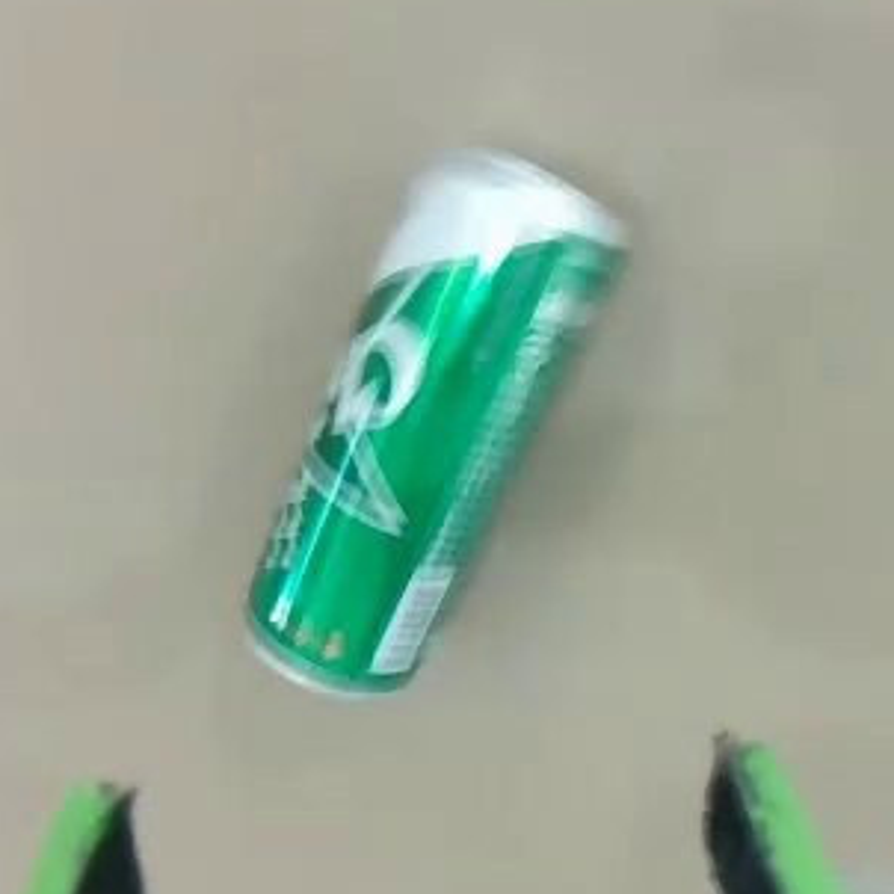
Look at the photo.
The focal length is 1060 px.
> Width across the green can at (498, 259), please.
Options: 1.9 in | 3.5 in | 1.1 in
1.9 in
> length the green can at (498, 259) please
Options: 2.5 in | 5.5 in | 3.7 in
5.5 in
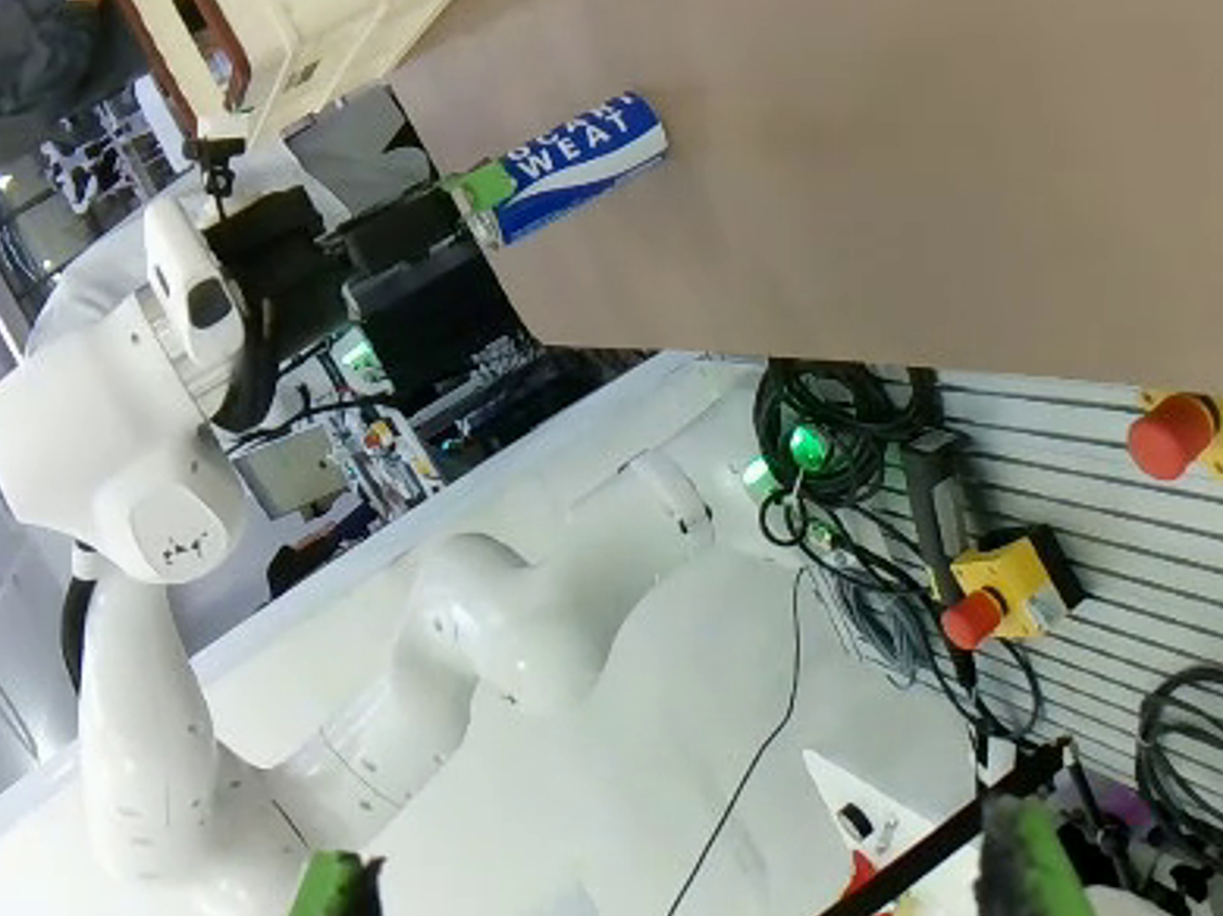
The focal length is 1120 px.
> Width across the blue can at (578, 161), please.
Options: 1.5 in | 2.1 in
2.1 in
